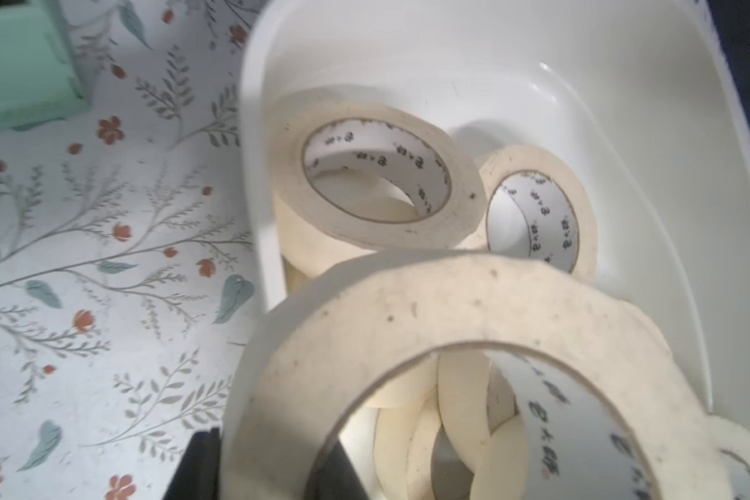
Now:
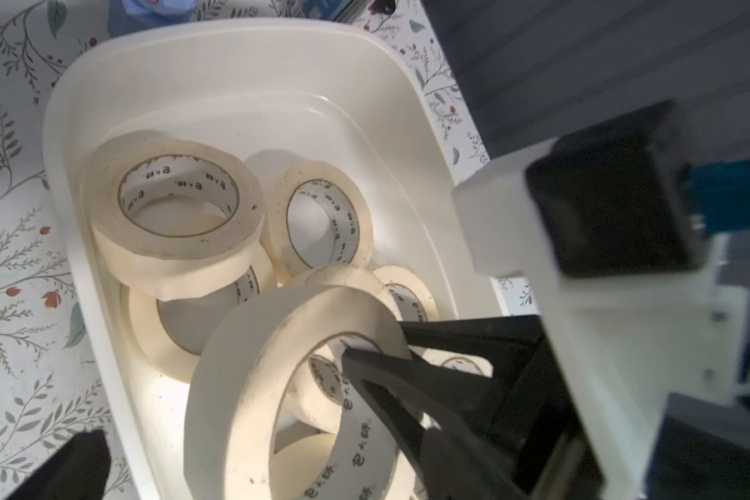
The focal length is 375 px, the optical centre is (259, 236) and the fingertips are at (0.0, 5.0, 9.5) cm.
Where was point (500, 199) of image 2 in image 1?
out of view
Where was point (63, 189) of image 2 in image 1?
[257, 138]
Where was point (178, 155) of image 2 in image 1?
[367, 120]
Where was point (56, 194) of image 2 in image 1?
[249, 143]
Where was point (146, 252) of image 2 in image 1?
[340, 235]
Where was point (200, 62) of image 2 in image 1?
[419, 0]
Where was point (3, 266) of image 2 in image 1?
[163, 223]
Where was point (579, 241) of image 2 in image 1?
out of view
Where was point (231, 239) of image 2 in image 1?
[446, 234]
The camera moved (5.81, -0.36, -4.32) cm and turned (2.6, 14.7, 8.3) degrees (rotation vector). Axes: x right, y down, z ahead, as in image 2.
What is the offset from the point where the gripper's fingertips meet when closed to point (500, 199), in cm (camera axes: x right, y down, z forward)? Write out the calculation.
In image 1: out of view, so can't triangulate
Depth ≈ 11.3 cm
Right of the camera = (x − centre x) × depth ÷ focal length = (500 − 259) × 11.3 ÷ 375 = 7.3 cm
Down from the camera = (y − centre y) × depth ÷ focal length = (199 − 236) × 11.3 ÷ 375 = -1.1 cm
Offset = (right, down, depth) − fingertips = (7.3, -1.1, 11.3) − (0.0, 5.0, 9.5) = (7.3, -6.1, 1.8) cm
If I closed now, would that point be between the fingertips? no
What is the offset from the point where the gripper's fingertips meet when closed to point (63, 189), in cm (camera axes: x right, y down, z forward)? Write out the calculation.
In image 1: (257, 138)
Lens distortion: small
Without the rotation = (257, 138) rotated by (-2.6, -14.7, -8.3) degrees = (146, 161)
Shift in x = 146 − 63 = 83 px
Pixels from centre = 146 − 259 = -113 px
Depth = (focal length × move right − pixels from centre × move ahead) ÷ shift = (375 × 5.81 − (-113) × (-4.32)) ÷ 83 = (2178.75 − 488.16) ÷ 83 = 1690.59 ÷ 83 = 20.4 cm
Right of the camera ≈ -10.7 cm
Down from the camera ≈ -2.4 cm
Offset = (right, down, depth) − fingertips = (-10.7, -2.4, 20.4) − (0.0, 5.0, 9.5) = (-10.7, -7.4, 10.9) cm
If I closed now, would that point be between the fingertips? no
